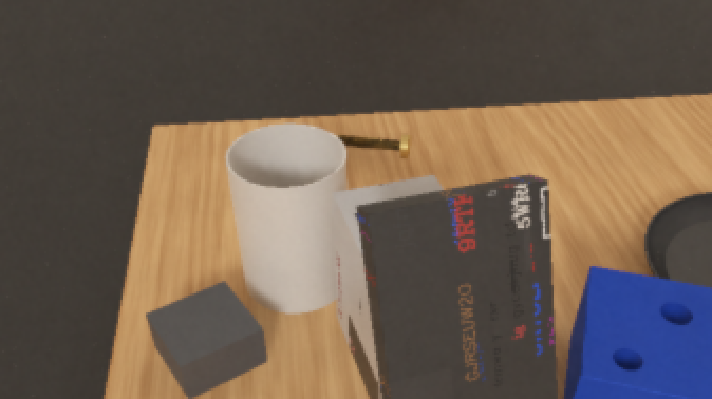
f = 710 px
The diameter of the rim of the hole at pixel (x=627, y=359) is 1 centimetre.
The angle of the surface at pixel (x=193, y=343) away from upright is 90°.
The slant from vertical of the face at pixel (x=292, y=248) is 0°.
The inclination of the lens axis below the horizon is 36°.
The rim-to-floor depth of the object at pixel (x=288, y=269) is 7 centimetres.
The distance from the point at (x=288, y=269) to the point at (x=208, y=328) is 5 centimetres.
